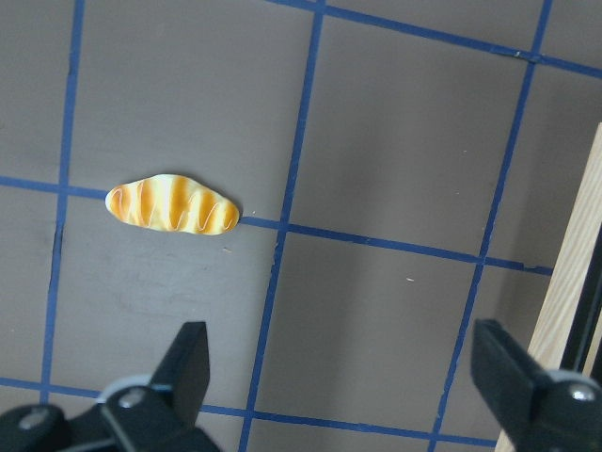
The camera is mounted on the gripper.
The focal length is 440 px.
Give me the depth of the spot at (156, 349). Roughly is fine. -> 513 millimetres
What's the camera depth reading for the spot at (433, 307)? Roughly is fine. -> 530 millimetres
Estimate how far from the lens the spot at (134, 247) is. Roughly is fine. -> 488 millimetres
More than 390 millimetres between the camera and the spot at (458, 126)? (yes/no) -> yes
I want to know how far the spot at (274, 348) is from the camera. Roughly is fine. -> 525 millimetres
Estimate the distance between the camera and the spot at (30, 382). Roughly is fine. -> 508 millimetres
